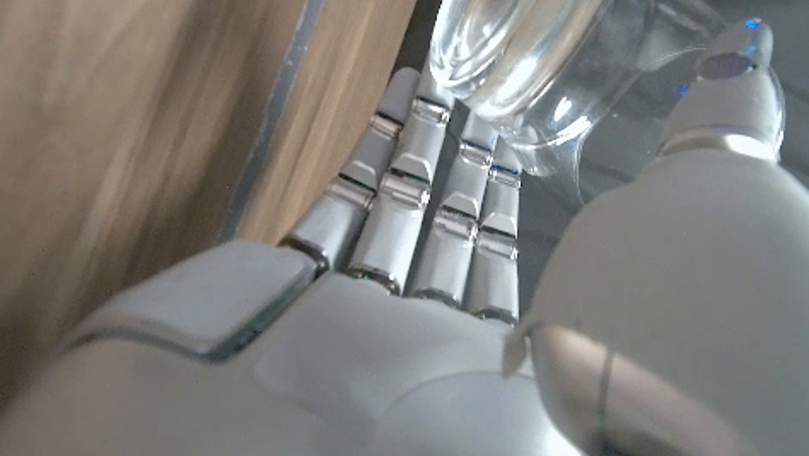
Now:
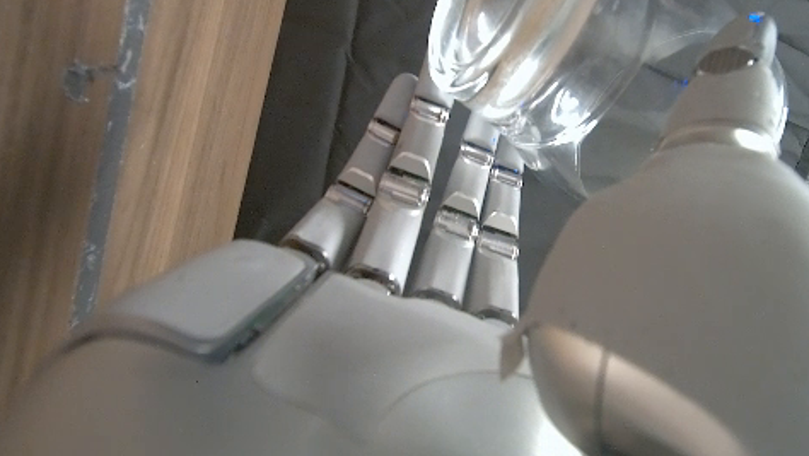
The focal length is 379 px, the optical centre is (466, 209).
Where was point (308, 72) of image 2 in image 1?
hidden
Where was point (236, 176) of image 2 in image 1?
hidden
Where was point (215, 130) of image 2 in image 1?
hidden
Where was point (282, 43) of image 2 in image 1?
hidden
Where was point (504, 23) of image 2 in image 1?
moved
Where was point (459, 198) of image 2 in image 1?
moved
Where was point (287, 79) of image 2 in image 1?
hidden
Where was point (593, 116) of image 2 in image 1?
moved
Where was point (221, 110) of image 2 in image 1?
hidden
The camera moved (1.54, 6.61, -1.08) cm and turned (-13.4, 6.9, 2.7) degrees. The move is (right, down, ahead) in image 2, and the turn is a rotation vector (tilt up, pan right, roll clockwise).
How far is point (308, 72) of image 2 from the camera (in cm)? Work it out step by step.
Same point in image 1: hidden, so can't triangulate
Estimated depth ≈ 42.5 cm
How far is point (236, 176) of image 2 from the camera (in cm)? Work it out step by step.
Same point in image 1: hidden, so can't triangulate
Estimated depth ≈ 38.8 cm
